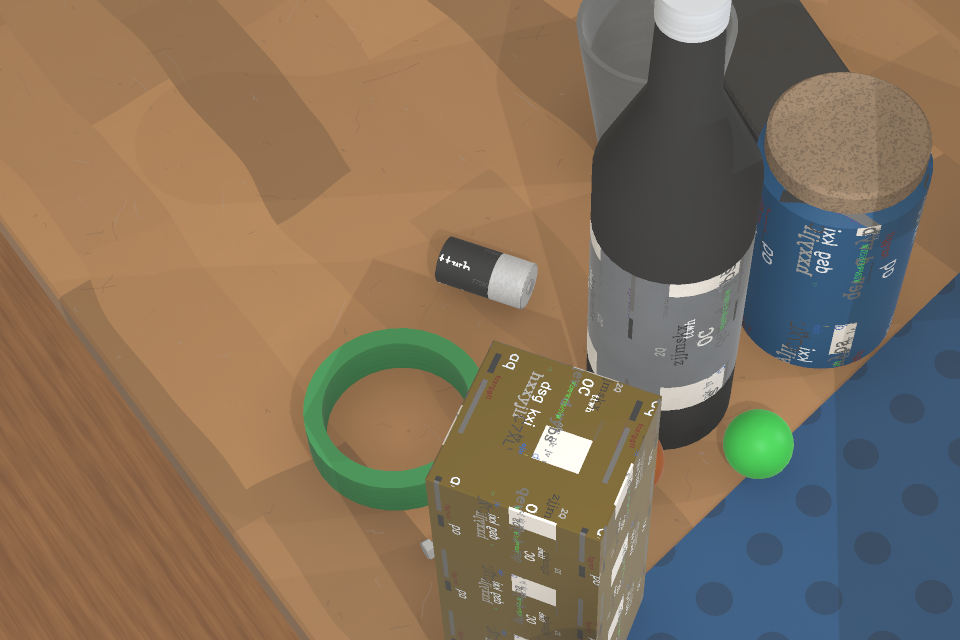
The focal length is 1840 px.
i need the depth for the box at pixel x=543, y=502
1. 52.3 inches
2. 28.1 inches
2. 28.1 inches

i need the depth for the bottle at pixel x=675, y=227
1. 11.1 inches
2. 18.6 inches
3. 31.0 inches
3. 31.0 inches

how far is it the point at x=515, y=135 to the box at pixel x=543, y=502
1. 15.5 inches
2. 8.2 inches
1. 15.5 inches

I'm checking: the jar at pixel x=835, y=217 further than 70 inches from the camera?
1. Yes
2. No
2. No

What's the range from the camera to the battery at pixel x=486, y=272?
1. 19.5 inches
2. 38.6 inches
2. 38.6 inches

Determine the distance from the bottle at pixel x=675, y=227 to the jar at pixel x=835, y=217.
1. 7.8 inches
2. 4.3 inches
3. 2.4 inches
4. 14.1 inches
2. 4.3 inches

